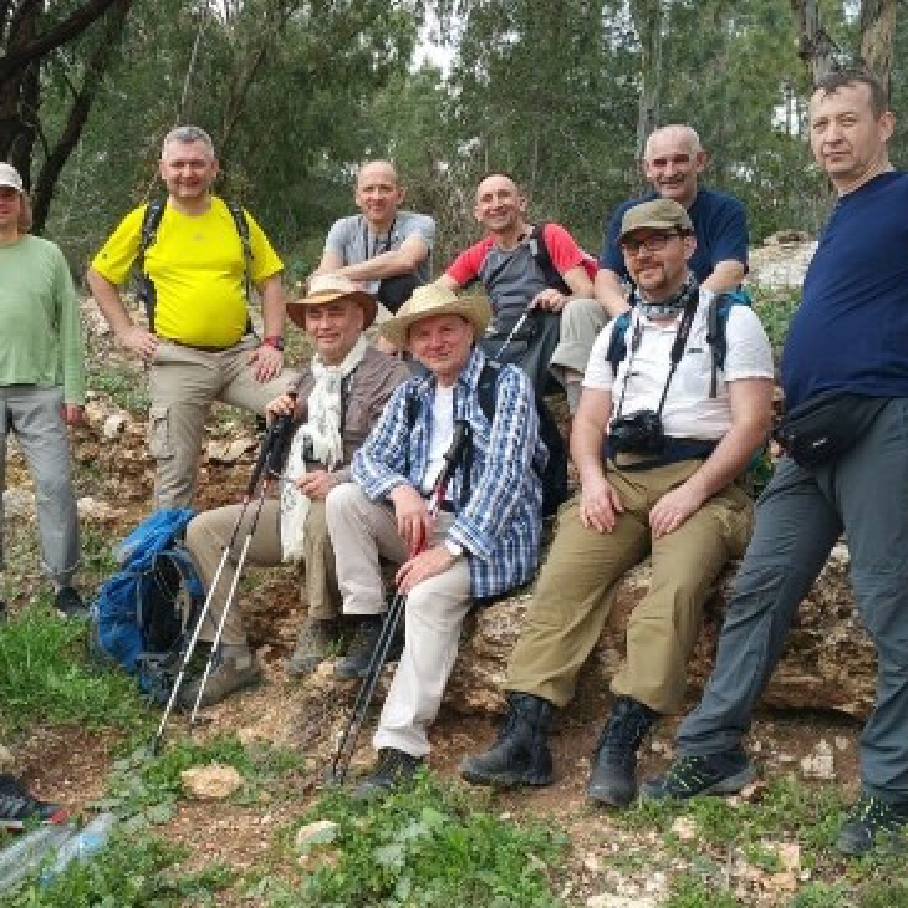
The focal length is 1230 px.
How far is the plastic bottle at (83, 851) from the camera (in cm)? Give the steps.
Edge pixels: (41, 873), (116, 820)
Real size ≈ 31.4 cm
Apparent size = √((116 - 41)² + (873 - 820)²) = 92 px
Depth = focal length · real size / apparent size = 1230 · 31.4 / 92 = 419.8 cm
